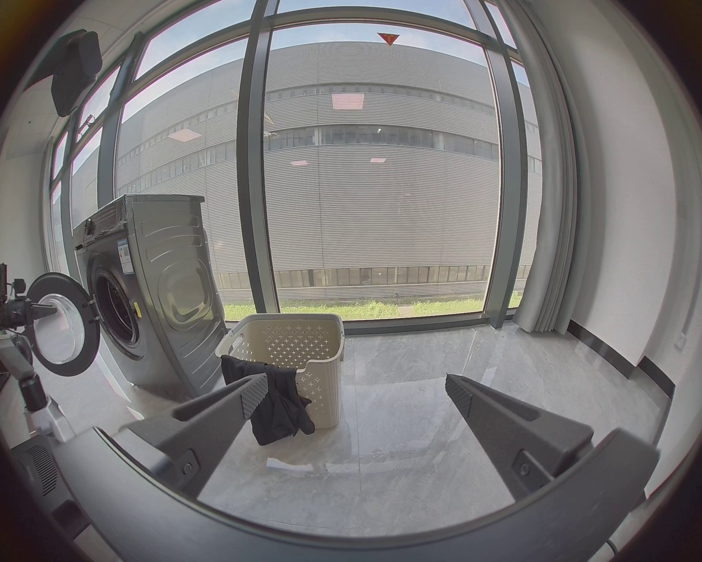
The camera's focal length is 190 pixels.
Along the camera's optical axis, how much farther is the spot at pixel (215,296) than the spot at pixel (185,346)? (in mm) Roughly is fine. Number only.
227
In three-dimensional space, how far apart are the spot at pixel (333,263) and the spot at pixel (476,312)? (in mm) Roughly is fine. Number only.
1072
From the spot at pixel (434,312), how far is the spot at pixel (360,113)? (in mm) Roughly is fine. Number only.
1265
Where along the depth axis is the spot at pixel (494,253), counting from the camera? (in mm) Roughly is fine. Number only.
1079
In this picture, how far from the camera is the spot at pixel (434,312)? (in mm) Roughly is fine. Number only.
1207
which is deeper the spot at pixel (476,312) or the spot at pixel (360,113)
spot at pixel (476,312)
